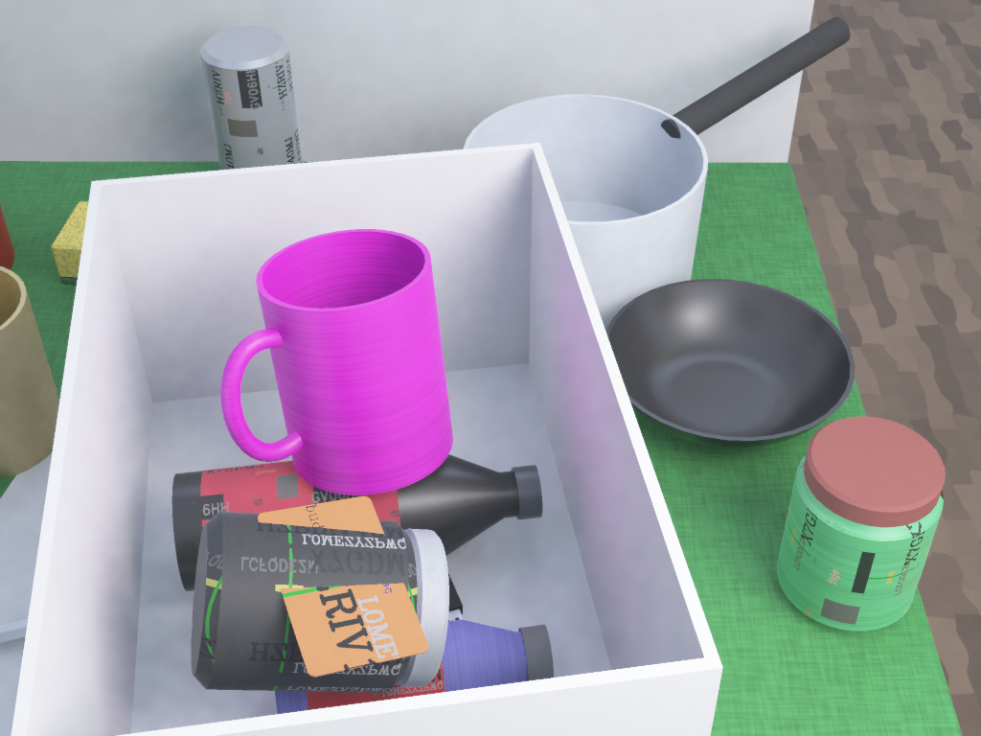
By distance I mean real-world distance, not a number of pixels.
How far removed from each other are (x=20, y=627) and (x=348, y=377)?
0.773 ft

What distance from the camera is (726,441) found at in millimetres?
768

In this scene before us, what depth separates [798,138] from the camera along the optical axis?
105.88 inches

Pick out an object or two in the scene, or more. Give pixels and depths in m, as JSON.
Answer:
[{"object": "bowl", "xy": [730, 362], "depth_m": 0.873}, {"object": "mug", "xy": [350, 362], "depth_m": 0.638}]

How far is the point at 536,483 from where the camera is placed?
0.722 metres

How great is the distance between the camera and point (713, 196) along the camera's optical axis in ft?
3.384

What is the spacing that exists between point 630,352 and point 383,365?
258mm

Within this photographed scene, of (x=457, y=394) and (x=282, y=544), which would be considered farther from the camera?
(x=457, y=394)

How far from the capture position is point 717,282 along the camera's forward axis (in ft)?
2.896

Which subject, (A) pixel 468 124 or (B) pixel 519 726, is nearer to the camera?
(B) pixel 519 726

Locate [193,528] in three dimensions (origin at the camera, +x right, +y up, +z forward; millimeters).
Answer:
(-156, -84, 683)

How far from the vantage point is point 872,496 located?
65.0 cm

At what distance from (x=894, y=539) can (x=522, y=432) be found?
0.832ft

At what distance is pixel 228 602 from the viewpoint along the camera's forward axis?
55.3 cm

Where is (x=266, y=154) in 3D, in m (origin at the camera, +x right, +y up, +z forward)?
(-0.172, 0.164, 0.999)

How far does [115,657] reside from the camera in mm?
639

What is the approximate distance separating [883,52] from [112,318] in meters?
2.597

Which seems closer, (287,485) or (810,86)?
(287,485)
